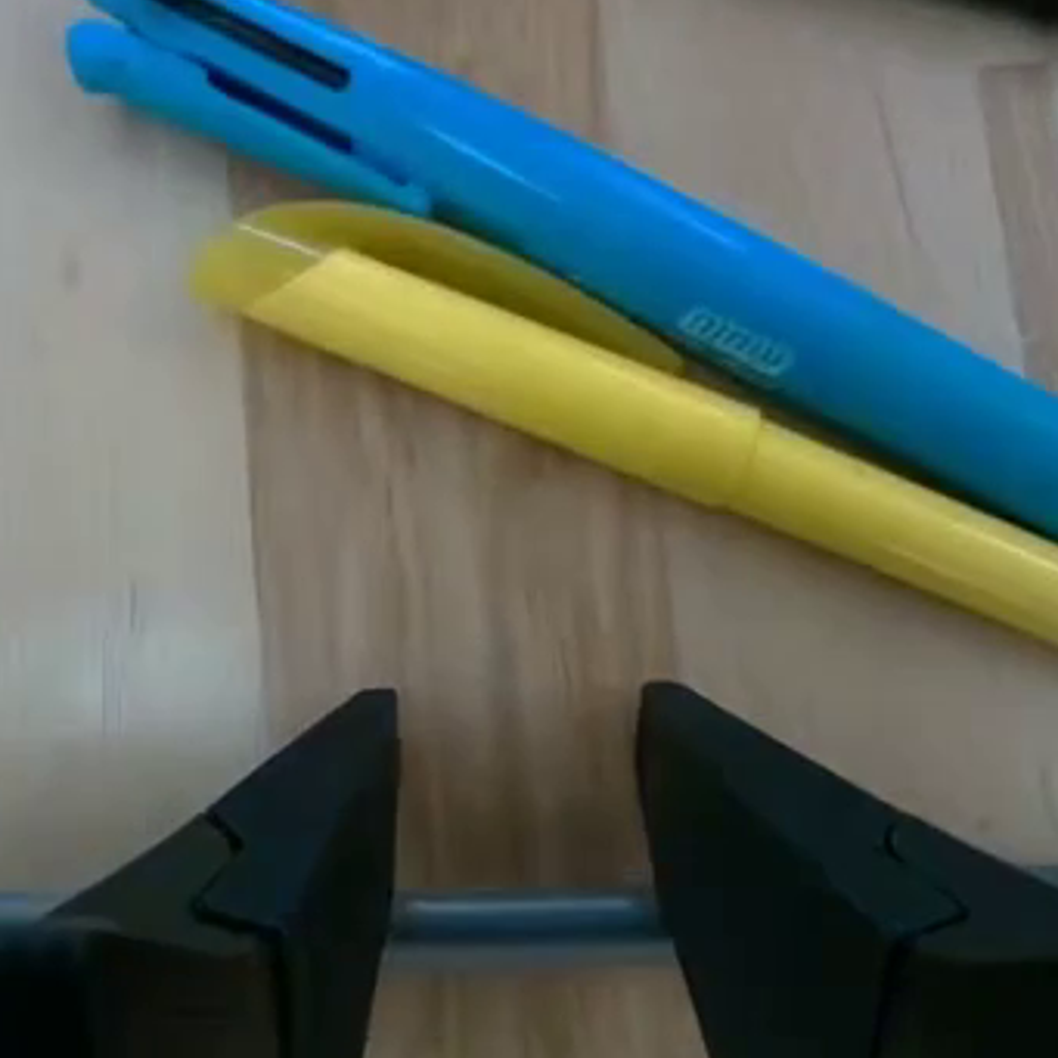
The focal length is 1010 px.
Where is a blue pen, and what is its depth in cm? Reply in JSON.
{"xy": [221, 60], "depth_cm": 10.8}
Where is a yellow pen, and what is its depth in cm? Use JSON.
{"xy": [283, 271], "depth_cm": 10.8}
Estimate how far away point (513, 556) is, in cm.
11.4
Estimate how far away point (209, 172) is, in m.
0.119
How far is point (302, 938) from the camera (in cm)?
6.3
